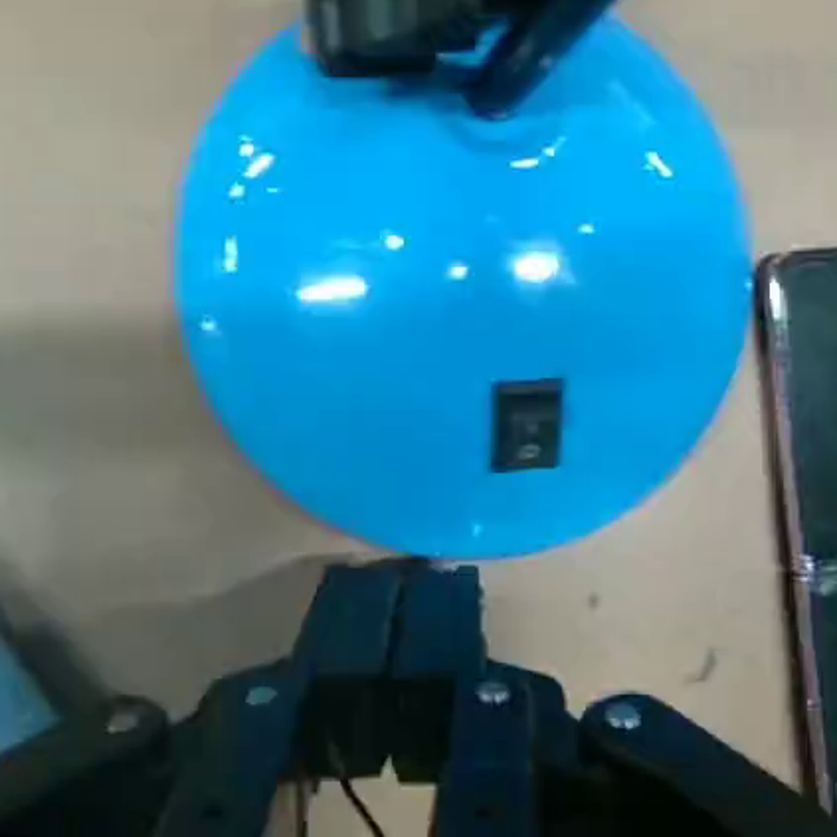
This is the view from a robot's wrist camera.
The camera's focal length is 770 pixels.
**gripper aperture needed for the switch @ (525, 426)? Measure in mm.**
Around 14 mm across.

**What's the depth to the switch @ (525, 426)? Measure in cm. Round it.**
Its depth is about 16 cm.

